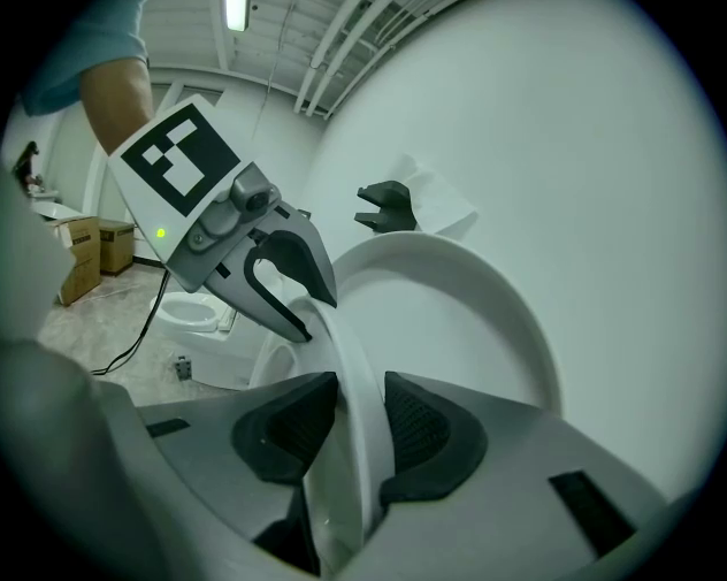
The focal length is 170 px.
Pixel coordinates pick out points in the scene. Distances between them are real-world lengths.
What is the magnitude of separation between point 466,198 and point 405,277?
0.243m

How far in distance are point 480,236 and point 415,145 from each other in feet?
1.180

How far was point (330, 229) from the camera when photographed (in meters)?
0.842

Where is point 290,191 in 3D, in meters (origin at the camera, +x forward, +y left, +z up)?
(1.967, 0.937, 1.273)

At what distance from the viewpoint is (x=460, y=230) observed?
11.16 inches

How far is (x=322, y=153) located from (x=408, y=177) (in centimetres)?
170.4

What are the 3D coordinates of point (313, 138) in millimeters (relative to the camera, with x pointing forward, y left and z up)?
(1840, 663, 2032)

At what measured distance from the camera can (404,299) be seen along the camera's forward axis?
0.559 feet

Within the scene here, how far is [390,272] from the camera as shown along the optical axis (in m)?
0.190

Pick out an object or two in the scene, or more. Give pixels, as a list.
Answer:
- ring [347,352]

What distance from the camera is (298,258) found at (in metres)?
0.164

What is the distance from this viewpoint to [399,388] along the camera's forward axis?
0.083 metres

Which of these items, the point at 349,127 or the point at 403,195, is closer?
the point at 403,195

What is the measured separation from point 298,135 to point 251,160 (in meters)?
2.674

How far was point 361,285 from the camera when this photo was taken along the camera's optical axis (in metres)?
0.228

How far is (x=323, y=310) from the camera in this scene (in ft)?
0.485

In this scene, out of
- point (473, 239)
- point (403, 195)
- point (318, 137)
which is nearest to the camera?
point (473, 239)
